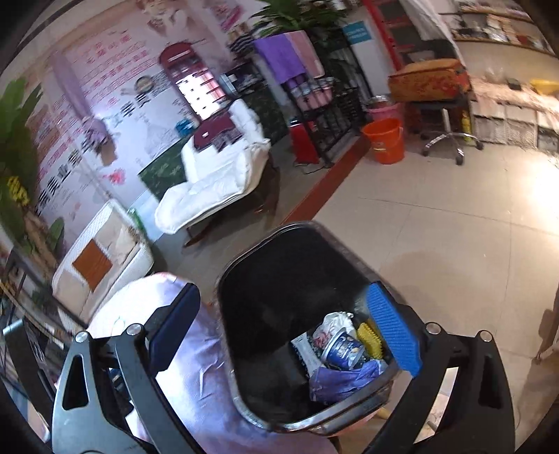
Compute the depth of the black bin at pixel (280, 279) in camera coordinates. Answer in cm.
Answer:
Close to 40 centimeters.
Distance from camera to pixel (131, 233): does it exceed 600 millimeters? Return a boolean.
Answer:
True
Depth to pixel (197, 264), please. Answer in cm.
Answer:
Around 132 centimeters.
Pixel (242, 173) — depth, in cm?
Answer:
103 centimeters, roughly.
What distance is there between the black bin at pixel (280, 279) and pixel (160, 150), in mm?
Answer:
Approximately 2485 millimeters.
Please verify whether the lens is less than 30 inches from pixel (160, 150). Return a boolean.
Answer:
False
